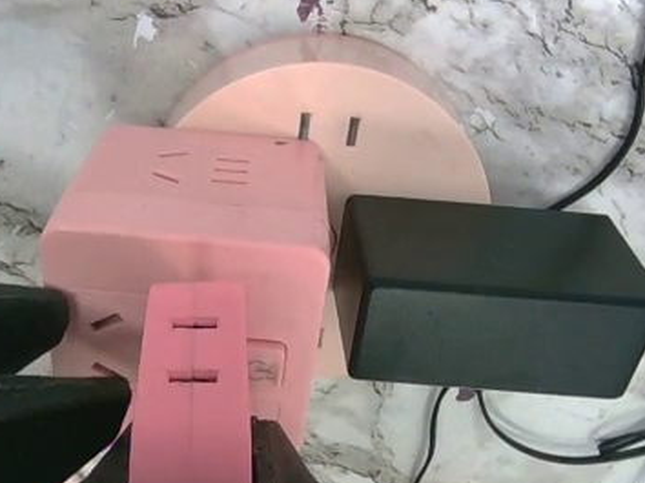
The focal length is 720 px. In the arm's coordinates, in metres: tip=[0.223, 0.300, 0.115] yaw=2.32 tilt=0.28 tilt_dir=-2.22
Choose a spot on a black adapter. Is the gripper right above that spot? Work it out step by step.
Black adapter: pixel (481, 298)
Spot straight below the gripper: (214, 434)
Offset right in the image: about 0.060 m
Offset up in the image: about 0.014 m
Image right, in the arm's axes = (cos(yaw), sin(yaw)) = (cos(2.32), sin(2.32)) = (-0.681, 0.732)
Image up, in the arm's axes = (-sin(yaw), cos(yaw)) = (-0.732, -0.681)
Move = offset right * image right + offset up * image up = 0.060 * (-0.681, 0.732) + 0.014 * (-0.732, -0.681) = (-0.051, 0.034) m
Goal = tip + move = (0.223, 0.300) + (-0.051, 0.034) = (0.172, 0.334) m
Length of the move = sqrt((-0.051)^2 + 0.034^2) = 0.061 m
Lined up (within 0.02 m)? 0.061 >= 0.02, so no
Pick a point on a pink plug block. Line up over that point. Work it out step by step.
Pink plug block: pixel (170, 206)
Spot straight below the gripper: (214, 434)
Offset right in the image: about -0.009 m
Offset up in the image: about 0.039 m
Image right, in the arm's axes = (cos(yaw), sin(yaw)) = (cos(2.32), sin(2.32)) = (-0.681, 0.732)
Image up, in the arm's axes = (-sin(yaw), cos(yaw)) = (-0.732, -0.681)
Move = offset right * image right + offset up * image up = -0.009 * (-0.681, 0.732) + 0.039 * (-0.732, -0.681) = (-0.022, -0.033) m
Goal = tip + move = (0.223, 0.300) + (-0.022, -0.033) = (0.201, 0.267) m
Length of the move = sqrt((-0.022)^2 + (-0.033)^2) = 0.040 m
Already lined up (within 0.02 m)? 0.040 >= 0.02, so no
